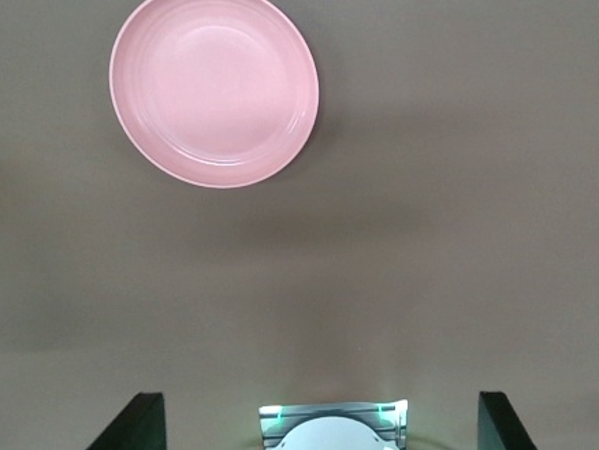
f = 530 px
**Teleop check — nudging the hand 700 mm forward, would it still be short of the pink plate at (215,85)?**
No

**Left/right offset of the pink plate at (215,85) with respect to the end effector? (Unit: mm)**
132 left

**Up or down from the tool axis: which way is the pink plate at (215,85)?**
up

